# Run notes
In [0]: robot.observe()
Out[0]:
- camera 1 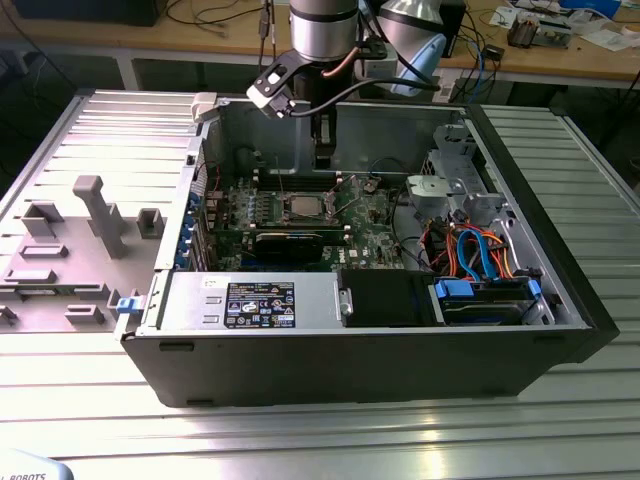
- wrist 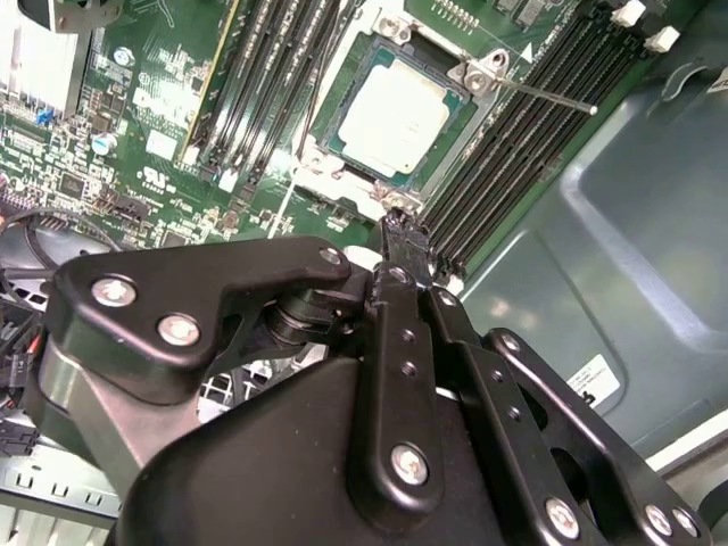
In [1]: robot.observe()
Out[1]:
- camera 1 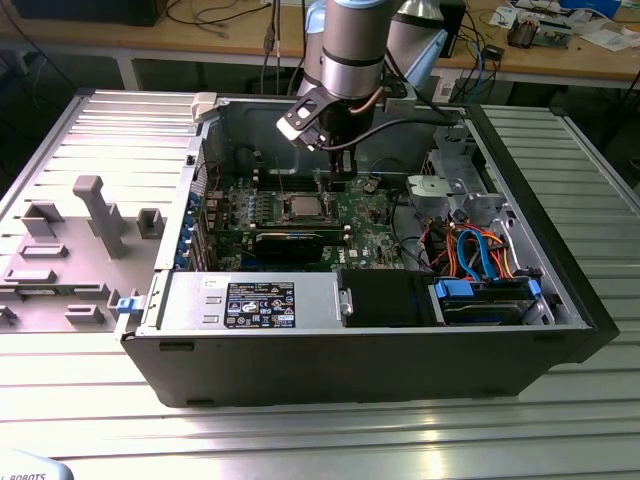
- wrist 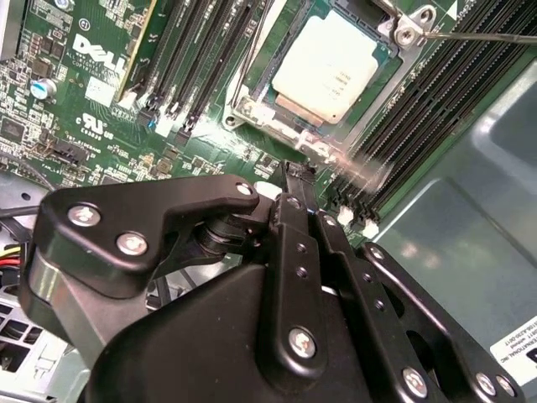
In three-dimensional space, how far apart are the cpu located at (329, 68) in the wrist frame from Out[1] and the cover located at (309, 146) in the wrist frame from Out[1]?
Approx. 0.043 m
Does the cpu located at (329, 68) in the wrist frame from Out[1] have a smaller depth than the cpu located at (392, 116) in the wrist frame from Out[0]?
Yes
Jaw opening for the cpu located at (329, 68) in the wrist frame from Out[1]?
Approx. 0.042 m
